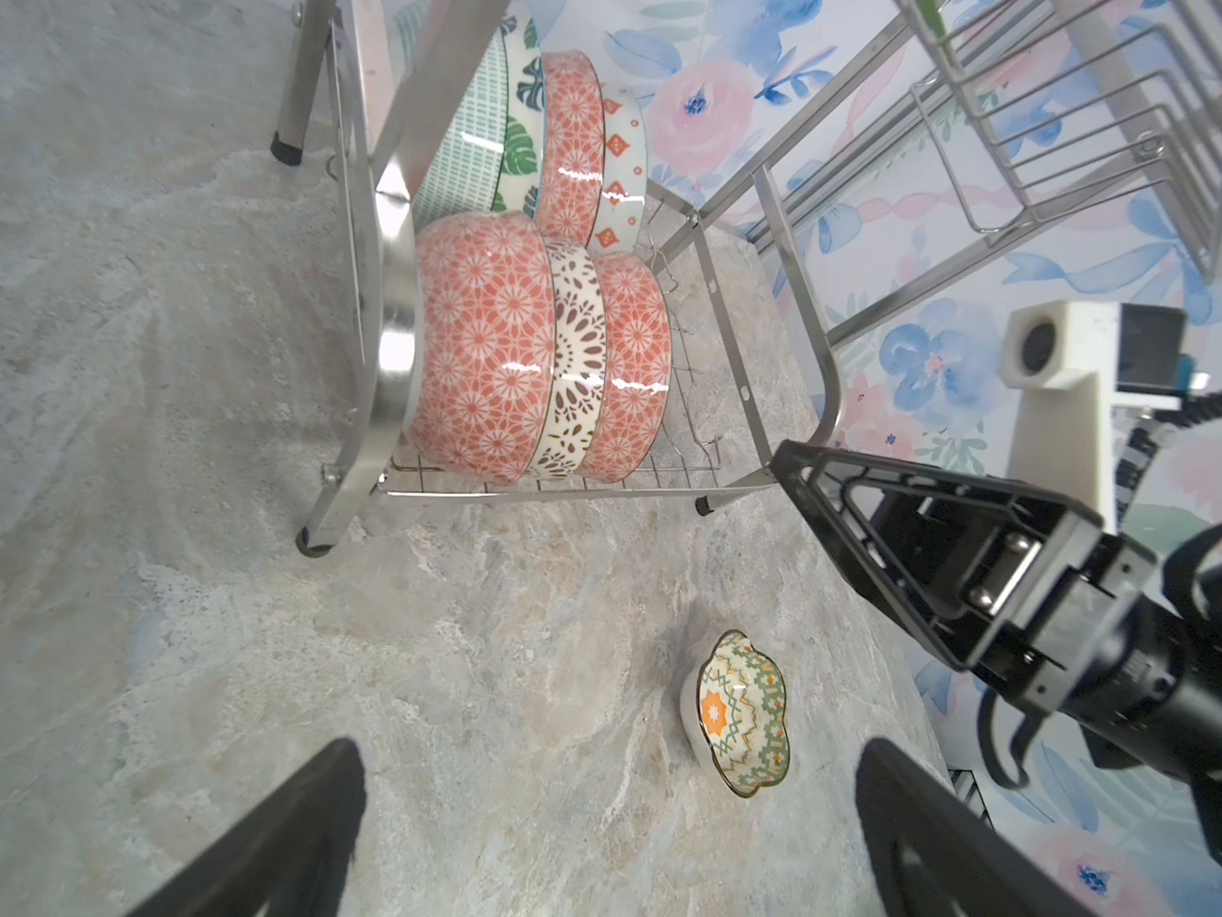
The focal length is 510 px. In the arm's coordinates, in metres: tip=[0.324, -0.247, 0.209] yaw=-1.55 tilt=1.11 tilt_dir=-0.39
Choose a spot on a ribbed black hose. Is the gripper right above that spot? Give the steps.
Ribbed black hose: pixel (1180, 418)
Where the gripper would land: (335, 771)
Gap right in the picture ≈ 0.209 m
Gap up in the picture ≈ 0.109 m
Picture right, in the arm's axes = (cos(yaw), sin(yaw)) = (cos(-1.55), sin(-1.55)) = (0.021, -1.000)
Picture up, in the arm's axes = (-sin(yaw), cos(yaw)) = (1.000, 0.021)
Move = gap right × picture right + gap up × picture up = 0.209 × (0.021, -1.000) + 0.109 × (1.000, 0.021) = (0.113, -0.207) m
New position = tip + move = (0.324, -0.247) + (0.113, -0.207) = (0.437, -0.454) m
Length of the move = √(0.113² + (-0.207)²) = 0.236 m
Lined up (within 0.02 m)? 0.236 ≥ 0.02, so no
